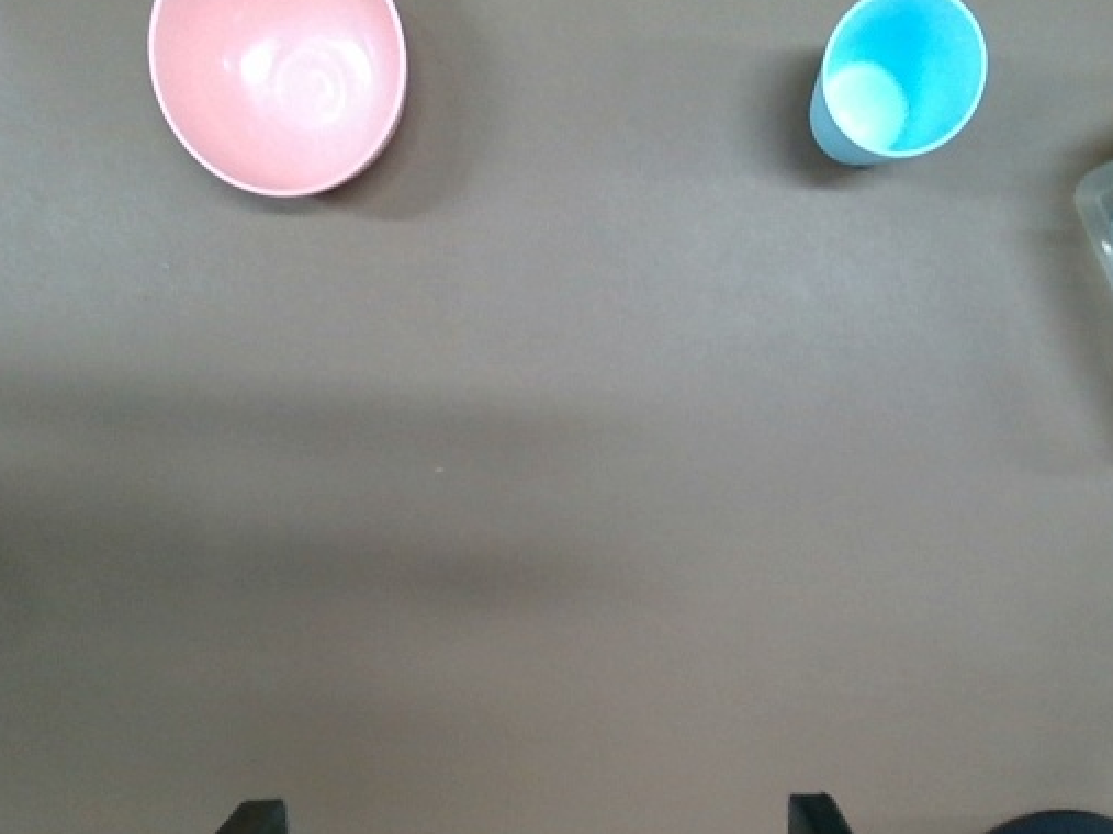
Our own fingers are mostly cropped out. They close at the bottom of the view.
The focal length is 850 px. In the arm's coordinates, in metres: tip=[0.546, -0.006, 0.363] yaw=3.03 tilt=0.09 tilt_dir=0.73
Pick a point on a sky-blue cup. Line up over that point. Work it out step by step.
Sky-blue cup: pixel (903, 75)
Where the gripper would land: (611, 485)
Gap right in the image ~ 0.160 m
Gap up in the image ~ 0.228 m
Image right, in the arm's axes = (cos(yaw), sin(yaw)) = (cos(3.03), sin(3.03)) = (-0.994, 0.111)
Image up, in the arm's axes = (-sin(yaw), cos(yaw)) = (-0.111, -0.994)
Move = gap right * image right + gap up * image up = 0.160 * (-0.994, 0.111) + 0.228 * (-0.111, -0.994) = (-0.184, -0.209) m
Target = tip + move = (0.546, -0.006) + (-0.184, -0.209) = (0.362, -0.215) m
Length of the move = sqrt((-0.184)**2 + (-0.209)**2) = 0.278 m
Lined up before the move (within 0.02 m)? 0.278 >= 0.02, so no
